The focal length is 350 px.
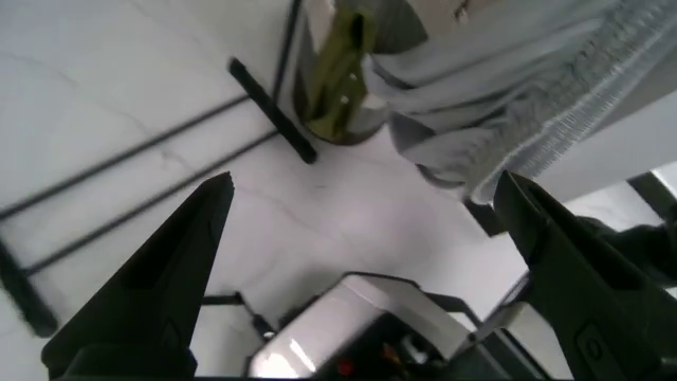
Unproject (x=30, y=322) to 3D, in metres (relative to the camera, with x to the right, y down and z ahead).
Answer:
(-0.611, 0.259, 0.668)

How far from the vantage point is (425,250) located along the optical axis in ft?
3.420

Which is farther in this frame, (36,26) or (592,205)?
(592,205)

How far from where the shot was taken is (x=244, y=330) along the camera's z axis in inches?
32.06

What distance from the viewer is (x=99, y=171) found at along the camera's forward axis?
2.753 ft

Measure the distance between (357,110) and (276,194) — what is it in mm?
368

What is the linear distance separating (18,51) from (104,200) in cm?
48.8

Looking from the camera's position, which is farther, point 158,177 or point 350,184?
point 350,184

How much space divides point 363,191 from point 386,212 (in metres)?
0.096

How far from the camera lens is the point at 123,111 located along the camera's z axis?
3.011 feet

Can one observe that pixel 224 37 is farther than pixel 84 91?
Yes

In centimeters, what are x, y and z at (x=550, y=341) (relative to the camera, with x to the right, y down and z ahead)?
(26.0, 18.4, 41.6)

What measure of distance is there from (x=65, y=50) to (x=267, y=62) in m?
0.557

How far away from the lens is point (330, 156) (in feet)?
3.479

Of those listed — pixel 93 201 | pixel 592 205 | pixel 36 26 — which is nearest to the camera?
pixel 93 201

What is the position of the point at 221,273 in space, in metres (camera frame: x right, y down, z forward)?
(-0.288, 0.203, 0.843)

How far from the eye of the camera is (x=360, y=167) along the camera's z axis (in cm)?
107.8

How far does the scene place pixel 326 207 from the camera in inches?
39.12

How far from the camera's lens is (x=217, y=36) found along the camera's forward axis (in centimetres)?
110.2

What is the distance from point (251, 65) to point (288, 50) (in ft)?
1.124

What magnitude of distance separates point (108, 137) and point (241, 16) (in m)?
0.600

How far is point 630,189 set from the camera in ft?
4.521

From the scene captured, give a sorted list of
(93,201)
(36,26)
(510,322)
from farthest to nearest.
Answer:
(36,26)
(93,201)
(510,322)
